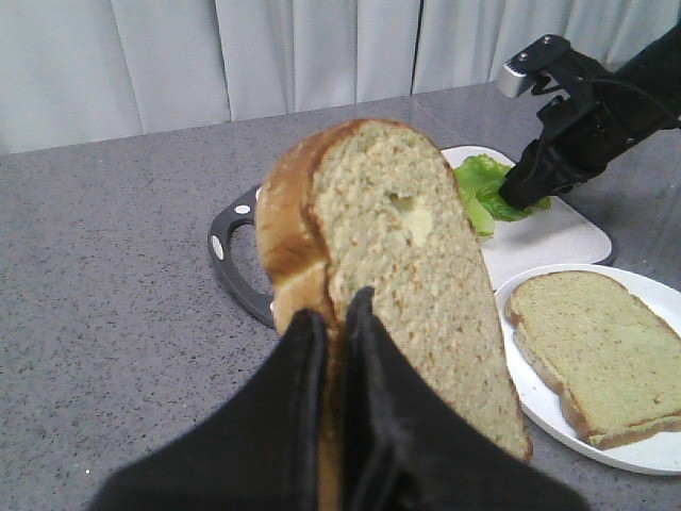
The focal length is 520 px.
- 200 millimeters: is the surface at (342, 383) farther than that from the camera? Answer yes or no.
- no
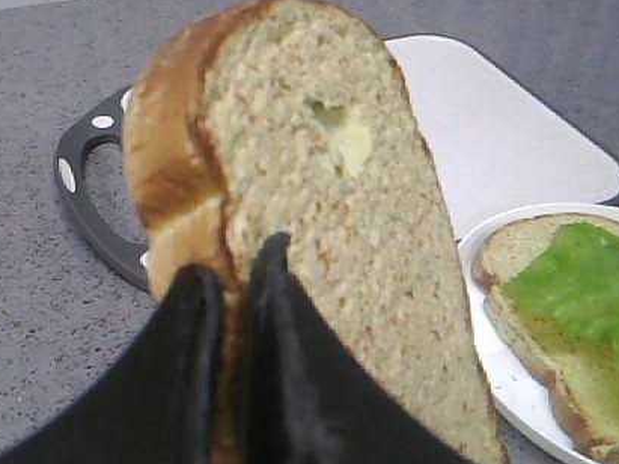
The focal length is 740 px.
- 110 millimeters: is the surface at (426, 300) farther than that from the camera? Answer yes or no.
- yes
